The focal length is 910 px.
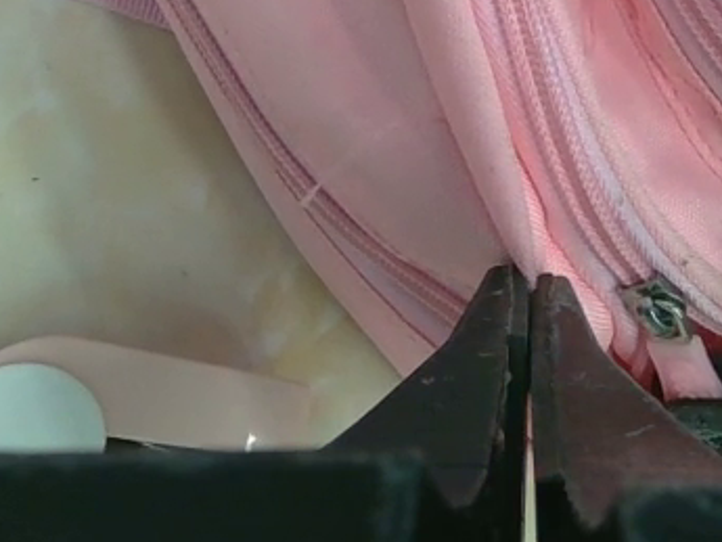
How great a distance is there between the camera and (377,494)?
3.5 cm

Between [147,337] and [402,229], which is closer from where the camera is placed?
[402,229]

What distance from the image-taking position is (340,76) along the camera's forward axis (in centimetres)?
15.2

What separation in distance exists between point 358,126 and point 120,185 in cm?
6.6

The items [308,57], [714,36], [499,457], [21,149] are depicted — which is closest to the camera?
[499,457]

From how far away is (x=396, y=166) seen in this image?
0.154 m

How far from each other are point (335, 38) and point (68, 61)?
7.2 cm

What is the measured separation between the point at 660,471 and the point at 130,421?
4.61 inches

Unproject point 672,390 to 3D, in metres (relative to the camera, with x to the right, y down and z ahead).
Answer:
(0.056, 0.022, 0.159)

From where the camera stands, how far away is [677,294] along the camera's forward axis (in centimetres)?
15.0

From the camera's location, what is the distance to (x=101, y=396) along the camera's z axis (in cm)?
16.8

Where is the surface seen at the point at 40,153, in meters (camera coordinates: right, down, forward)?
(-0.062, -0.024, 0.191)

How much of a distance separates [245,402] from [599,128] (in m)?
0.087

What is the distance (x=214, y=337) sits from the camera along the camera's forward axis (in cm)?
20.4

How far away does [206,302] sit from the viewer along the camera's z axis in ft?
0.669

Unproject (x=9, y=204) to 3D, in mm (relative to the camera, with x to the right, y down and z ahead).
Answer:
(-66, -14, 187)

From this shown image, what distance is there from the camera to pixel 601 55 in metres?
0.138

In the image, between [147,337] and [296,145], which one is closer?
[296,145]

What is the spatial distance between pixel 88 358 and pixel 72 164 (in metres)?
0.046

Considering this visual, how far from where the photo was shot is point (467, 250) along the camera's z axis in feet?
0.501

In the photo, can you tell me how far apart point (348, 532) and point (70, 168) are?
0.564 ft

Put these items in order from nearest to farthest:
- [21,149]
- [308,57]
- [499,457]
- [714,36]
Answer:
[499,457] → [714,36] → [308,57] → [21,149]

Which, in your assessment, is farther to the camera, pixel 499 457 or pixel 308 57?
pixel 308 57
